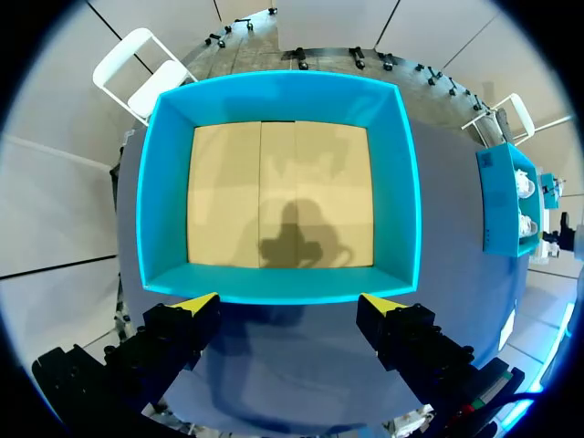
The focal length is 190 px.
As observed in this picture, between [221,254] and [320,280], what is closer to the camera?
[320,280]

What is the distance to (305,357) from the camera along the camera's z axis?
1.129 feet

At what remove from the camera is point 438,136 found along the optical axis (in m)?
0.348

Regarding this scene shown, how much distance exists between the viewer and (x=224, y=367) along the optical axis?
0.343 meters

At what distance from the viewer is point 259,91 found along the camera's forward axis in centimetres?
24.6

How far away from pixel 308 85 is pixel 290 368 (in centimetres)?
53.9

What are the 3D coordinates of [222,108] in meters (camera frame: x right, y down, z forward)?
(-0.120, -0.203, 0.281)

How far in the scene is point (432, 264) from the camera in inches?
13.66

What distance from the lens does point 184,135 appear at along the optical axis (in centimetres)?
30.2

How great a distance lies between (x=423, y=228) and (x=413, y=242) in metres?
0.190

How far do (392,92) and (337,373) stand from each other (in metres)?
0.568

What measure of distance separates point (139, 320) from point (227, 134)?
20.01 inches

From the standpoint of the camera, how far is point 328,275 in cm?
29.5

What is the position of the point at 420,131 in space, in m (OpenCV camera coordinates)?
(0.312, -0.220, 0.348)

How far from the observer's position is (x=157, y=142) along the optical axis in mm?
224

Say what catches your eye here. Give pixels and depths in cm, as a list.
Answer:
- cardboard floor (278, 196): 34.1 cm

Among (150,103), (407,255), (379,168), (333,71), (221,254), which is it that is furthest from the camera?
(333,71)

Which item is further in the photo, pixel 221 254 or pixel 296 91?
pixel 221 254
